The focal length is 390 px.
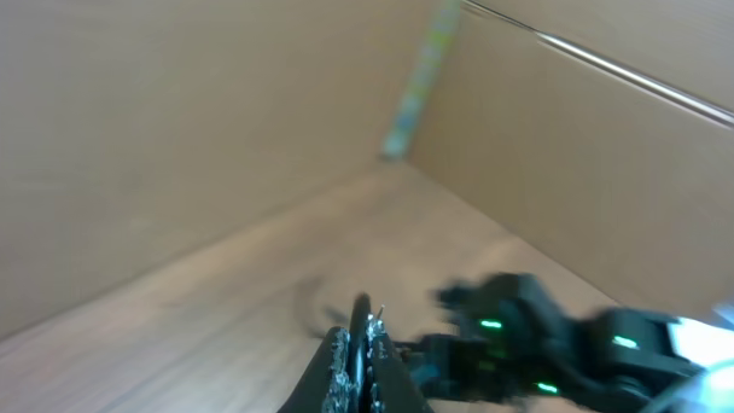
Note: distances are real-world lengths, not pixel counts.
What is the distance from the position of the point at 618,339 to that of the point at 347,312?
0.450 m

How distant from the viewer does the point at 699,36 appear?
2.250ft

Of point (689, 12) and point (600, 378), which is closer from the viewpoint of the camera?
point (600, 378)

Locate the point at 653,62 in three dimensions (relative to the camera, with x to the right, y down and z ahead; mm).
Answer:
(539, -271, 734)

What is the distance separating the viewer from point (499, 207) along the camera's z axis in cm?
102.3

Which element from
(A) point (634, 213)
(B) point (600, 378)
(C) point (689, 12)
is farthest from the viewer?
(A) point (634, 213)

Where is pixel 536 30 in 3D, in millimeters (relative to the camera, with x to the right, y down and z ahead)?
(363, -376, 838)

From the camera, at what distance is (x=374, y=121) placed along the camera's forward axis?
3.095 feet

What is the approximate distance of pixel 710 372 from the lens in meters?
0.295

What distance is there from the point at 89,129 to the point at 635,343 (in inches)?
23.30

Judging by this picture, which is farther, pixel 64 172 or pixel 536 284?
pixel 64 172

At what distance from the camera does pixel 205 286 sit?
2.154 feet

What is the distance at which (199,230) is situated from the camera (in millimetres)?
687

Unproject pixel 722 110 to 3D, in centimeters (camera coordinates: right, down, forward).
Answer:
(63.8, -17.2, 70.2)

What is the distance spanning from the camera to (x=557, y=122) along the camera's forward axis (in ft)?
2.857

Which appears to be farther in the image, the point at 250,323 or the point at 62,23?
the point at 250,323

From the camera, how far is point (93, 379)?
505 mm

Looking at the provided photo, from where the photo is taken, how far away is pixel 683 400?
303 millimetres

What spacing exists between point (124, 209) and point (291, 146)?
309 millimetres

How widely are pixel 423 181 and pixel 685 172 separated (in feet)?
1.879

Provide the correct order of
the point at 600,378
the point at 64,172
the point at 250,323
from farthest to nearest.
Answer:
the point at 250,323
the point at 64,172
the point at 600,378

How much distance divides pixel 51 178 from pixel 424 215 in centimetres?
73.6

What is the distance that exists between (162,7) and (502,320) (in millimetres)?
486
